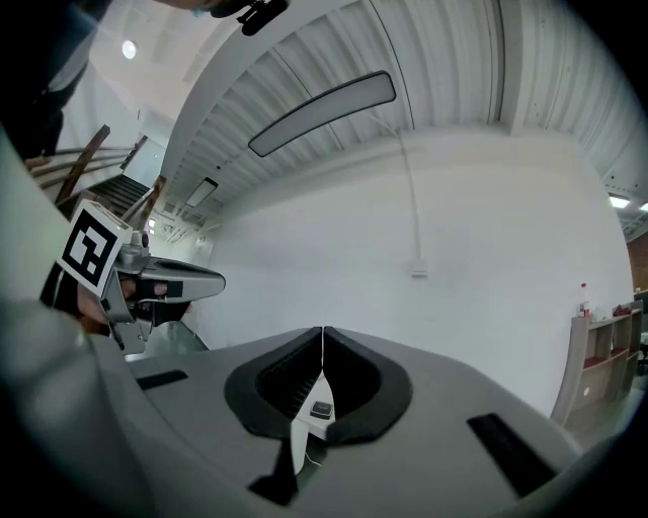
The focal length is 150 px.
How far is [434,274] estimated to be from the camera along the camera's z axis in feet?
2.29

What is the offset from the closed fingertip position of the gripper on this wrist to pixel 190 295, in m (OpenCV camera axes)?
(-0.141, -0.008, 0.027)

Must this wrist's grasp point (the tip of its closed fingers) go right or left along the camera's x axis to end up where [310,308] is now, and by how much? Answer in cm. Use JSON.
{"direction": "left", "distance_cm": 9.9}

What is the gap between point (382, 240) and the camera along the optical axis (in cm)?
90.5

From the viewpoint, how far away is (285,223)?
1440mm

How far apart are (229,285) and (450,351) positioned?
6.842 feet

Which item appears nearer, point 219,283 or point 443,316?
point 219,283

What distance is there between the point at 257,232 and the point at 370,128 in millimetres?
1560

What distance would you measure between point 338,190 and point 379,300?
0.91 m

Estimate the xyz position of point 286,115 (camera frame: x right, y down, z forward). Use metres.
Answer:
(-0.266, -0.933, 0.804)

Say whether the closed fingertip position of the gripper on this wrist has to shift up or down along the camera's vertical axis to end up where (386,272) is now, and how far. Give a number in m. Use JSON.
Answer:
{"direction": "down", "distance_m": 0.050}

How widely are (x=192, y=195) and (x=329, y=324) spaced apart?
2721 millimetres

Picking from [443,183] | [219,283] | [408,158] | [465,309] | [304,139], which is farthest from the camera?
[304,139]

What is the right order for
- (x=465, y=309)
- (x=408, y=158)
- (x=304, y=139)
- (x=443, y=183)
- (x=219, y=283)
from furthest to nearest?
(x=304, y=139)
(x=408, y=158)
(x=443, y=183)
(x=465, y=309)
(x=219, y=283)

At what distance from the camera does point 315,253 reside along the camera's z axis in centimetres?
113.5

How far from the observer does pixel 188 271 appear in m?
0.14

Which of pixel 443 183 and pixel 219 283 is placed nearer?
pixel 219 283

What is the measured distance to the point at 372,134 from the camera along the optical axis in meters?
1.18

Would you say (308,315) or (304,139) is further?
(304,139)

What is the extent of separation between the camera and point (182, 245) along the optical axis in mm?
3651

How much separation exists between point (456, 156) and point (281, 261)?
158.9cm

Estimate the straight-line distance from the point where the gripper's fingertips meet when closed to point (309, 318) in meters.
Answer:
0.97

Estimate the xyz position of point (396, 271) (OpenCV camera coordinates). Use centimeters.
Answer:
(39.4, 9.5, 80.9)

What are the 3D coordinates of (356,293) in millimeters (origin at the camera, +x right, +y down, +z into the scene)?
(185, 234, 886)

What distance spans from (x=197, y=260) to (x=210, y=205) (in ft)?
3.79

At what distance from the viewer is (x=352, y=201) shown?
1105 millimetres

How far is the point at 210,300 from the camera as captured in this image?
1849mm
